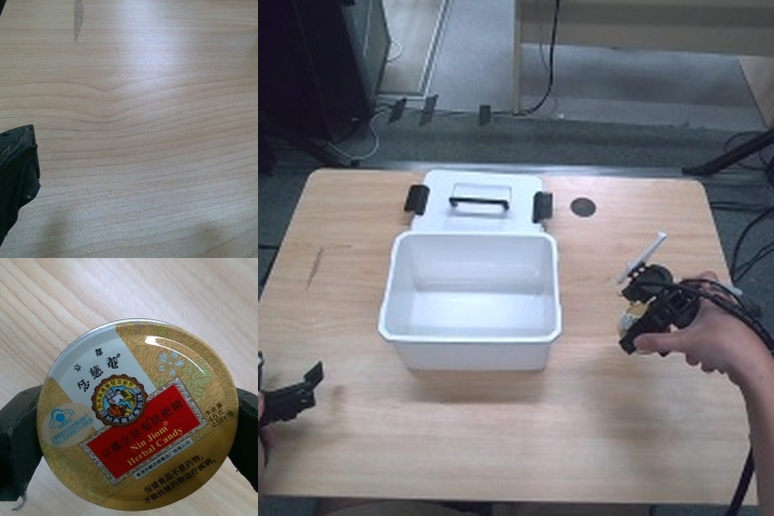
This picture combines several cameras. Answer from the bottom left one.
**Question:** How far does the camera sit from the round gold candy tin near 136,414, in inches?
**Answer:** Approximately 3 in

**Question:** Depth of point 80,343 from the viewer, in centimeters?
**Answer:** Approximately 6 cm

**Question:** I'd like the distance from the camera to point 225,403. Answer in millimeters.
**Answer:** Approximately 72 mm

